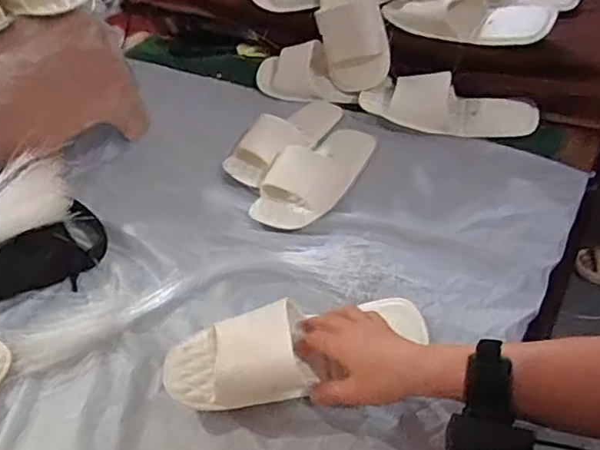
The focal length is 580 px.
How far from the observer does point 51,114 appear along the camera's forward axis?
83.6 cm

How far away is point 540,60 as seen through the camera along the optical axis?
837 millimetres

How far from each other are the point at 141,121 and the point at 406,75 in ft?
1.43

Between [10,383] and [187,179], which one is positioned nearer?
[10,383]

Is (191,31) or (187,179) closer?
(187,179)

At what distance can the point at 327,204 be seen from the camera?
0.78 m

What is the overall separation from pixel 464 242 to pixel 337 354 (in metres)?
0.26

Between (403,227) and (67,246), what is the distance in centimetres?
43.1

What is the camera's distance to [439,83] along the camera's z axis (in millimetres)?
916

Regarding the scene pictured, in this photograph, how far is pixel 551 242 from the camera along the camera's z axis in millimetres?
700

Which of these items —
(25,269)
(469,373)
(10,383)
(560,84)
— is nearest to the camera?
(469,373)

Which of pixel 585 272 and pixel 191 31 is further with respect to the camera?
pixel 585 272

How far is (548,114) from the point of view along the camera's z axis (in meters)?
0.86

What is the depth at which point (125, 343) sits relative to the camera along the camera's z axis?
2.177 feet

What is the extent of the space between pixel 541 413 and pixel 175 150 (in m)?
0.67

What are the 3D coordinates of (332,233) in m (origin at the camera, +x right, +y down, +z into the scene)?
(0.042, 0.011, 0.748)

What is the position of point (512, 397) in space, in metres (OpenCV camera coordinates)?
(0.186, 0.151, 0.498)

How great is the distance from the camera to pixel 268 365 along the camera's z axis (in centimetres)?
57.0

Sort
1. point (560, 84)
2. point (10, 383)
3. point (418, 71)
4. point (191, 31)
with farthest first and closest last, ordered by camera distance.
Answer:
1. point (191, 31)
2. point (418, 71)
3. point (560, 84)
4. point (10, 383)

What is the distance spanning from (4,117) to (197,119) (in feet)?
0.97

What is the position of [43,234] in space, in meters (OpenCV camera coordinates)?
(-0.327, 0.012, 0.755)

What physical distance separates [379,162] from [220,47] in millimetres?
494

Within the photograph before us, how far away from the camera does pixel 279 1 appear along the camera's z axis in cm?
100.8
